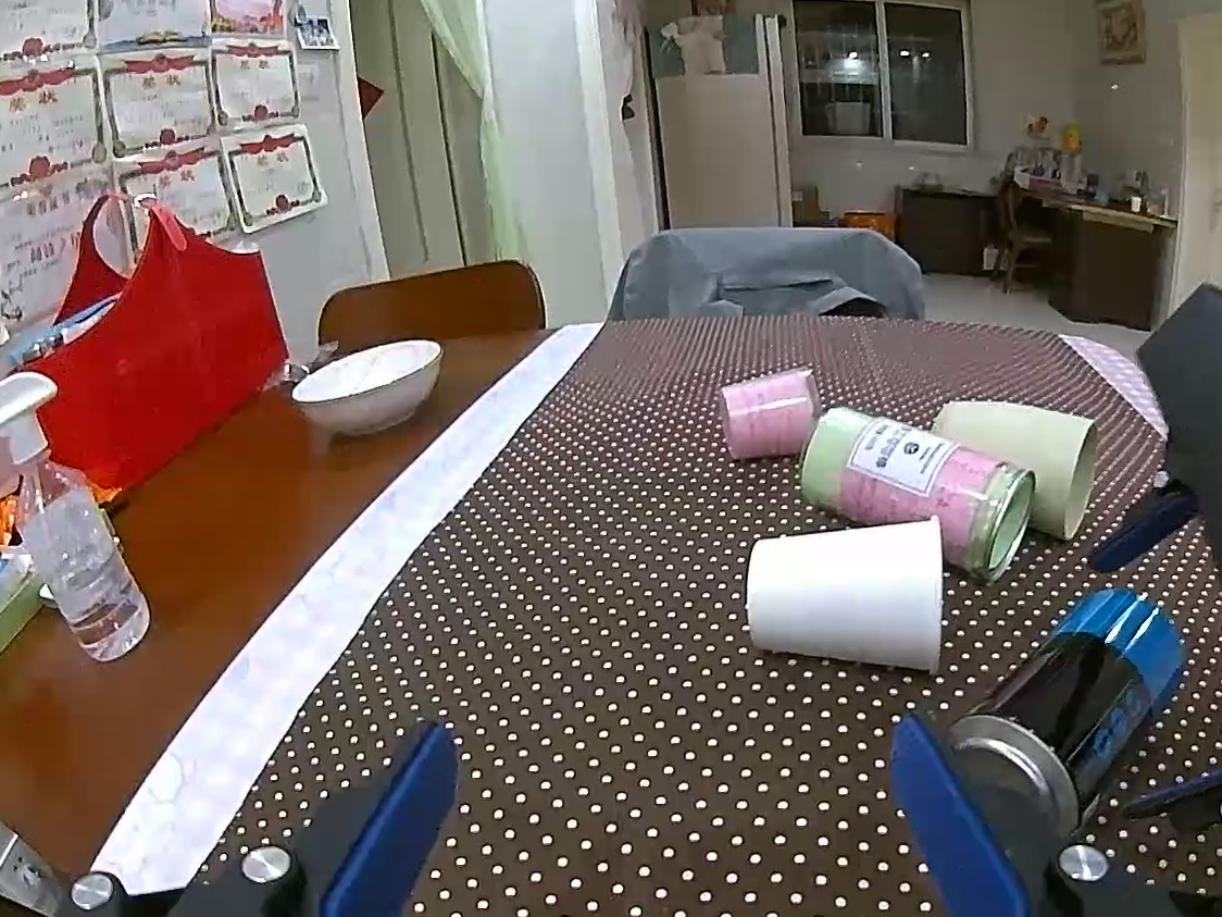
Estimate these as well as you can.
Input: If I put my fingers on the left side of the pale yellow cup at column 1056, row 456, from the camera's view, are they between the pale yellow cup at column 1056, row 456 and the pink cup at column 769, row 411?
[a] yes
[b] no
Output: [a]
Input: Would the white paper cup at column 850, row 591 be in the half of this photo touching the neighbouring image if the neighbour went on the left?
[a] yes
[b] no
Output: [b]
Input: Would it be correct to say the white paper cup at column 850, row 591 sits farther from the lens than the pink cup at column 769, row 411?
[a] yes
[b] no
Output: [b]
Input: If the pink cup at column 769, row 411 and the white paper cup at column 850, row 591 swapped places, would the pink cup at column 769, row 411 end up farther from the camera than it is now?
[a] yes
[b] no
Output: [b]
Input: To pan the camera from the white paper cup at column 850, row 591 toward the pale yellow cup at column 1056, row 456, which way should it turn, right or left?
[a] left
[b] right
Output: [b]
